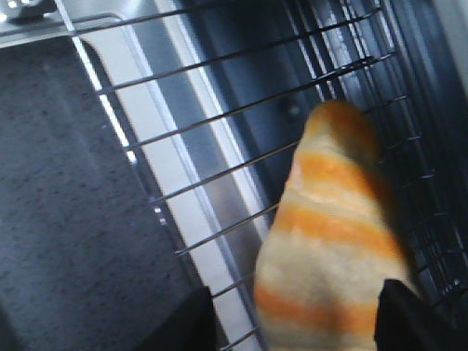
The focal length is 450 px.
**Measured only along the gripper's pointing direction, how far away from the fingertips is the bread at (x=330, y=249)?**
62 millimetres

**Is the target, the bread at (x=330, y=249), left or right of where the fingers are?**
right

